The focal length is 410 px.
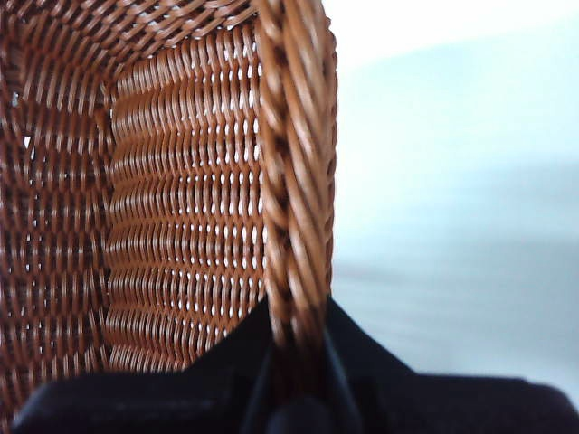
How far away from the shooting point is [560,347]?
0.229 metres

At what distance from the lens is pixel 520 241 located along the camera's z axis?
0.255m

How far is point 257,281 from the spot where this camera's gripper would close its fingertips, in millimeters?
62

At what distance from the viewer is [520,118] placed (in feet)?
0.908

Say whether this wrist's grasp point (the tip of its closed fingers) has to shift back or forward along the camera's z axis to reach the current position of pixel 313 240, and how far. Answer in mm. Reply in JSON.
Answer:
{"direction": "back", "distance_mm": 32}

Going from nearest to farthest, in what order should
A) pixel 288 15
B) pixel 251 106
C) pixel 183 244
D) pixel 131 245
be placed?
pixel 288 15 → pixel 251 106 → pixel 183 244 → pixel 131 245

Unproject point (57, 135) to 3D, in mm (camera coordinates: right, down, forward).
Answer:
(-138, -47, 237)

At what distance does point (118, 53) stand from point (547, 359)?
0.296 m

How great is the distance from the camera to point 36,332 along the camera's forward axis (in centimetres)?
22.3

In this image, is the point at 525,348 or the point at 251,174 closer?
the point at 251,174

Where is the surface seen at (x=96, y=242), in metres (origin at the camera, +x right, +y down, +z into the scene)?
(-0.121, 0.016, 0.247)

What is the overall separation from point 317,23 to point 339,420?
0.270 ft

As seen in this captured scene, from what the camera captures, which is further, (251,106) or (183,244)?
(183,244)

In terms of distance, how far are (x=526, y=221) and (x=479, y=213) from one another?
2.8cm

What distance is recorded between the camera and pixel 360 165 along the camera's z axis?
0.333 meters

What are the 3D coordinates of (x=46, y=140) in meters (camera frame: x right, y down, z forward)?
(-0.142, -0.043, 0.233)

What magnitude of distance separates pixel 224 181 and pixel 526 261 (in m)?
0.188

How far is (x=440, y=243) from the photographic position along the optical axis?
0.921 feet

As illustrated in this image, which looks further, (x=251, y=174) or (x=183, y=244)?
(x=183, y=244)

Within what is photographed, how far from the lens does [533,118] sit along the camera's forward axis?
0.272m

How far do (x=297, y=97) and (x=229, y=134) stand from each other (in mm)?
114

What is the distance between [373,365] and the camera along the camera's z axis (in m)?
0.083

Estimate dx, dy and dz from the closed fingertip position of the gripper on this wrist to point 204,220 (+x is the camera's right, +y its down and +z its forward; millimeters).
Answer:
(-48, -27, 82)

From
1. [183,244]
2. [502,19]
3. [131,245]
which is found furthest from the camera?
[502,19]

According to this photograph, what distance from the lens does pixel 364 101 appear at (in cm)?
35.0

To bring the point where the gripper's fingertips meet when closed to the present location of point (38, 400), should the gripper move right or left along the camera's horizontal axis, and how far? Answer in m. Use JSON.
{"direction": "left", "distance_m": 0.036}

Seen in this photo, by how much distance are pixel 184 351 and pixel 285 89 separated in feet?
0.526
